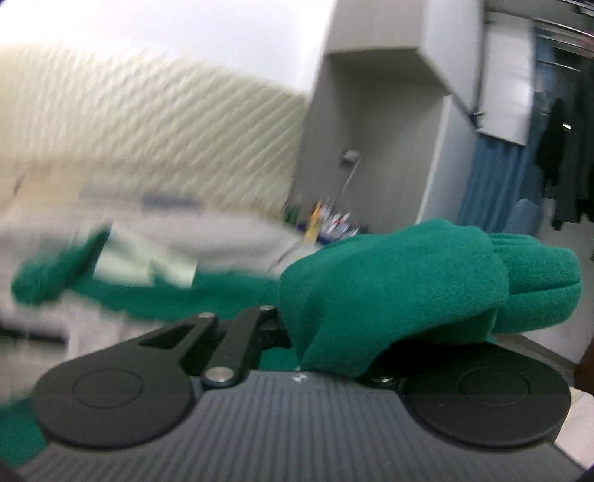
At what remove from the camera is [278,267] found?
0.570 m

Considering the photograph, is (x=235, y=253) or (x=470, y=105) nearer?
(x=235, y=253)

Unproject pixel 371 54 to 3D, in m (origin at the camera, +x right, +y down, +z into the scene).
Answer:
(0.333, -0.837, 1.044)

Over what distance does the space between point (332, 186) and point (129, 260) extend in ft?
4.204

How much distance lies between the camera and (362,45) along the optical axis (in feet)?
3.369

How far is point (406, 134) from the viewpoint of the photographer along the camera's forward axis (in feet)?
4.288

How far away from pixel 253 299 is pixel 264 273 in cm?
12.6

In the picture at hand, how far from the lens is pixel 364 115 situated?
1.499m

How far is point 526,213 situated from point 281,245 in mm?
1161

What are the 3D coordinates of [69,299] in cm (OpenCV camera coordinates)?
(-32.8, 9.3, 28.0)

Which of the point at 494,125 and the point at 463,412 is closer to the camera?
the point at 463,412

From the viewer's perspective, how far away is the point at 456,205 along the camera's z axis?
1587 mm

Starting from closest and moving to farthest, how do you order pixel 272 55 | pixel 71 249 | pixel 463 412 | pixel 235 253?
1. pixel 463 412
2. pixel 71 249
3. pixel 235 253
4. pixel 272 55

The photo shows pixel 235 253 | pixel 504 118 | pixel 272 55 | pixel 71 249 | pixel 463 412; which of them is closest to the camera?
pixel 463 412

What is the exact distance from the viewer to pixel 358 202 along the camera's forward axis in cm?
154.4

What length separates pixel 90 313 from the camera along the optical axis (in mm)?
278

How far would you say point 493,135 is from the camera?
1.516 m

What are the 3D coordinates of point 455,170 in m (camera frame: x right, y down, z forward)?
(0.951, -0.391, 1.449)

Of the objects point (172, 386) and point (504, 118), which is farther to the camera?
point (504, 118)

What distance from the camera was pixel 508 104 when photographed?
4.560 ft

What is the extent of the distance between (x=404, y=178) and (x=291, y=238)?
35.43 inches

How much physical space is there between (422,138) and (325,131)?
1.709ft

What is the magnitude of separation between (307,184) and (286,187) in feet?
0.698
